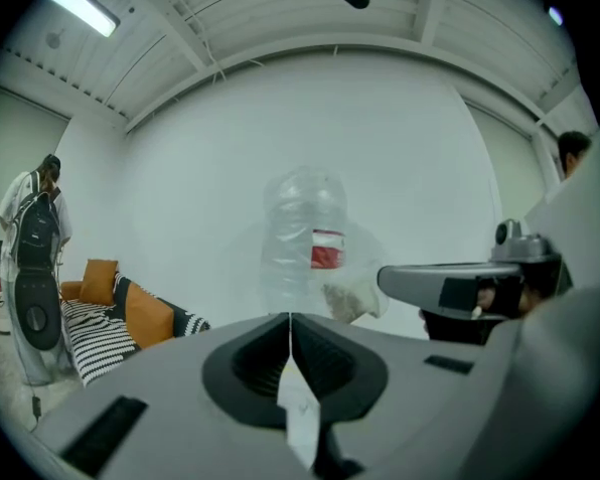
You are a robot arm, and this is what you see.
the spot at pixel (295, 196) depth estimate - 0.392 meters.
the spot at pixel (389, 322) depth estimate - 0.564 meters.
the spot at pixel (317, 134) depth estimate - 0.725 meters.
the spot at pixel (316, 109) depth estimate - 0.743 meters.
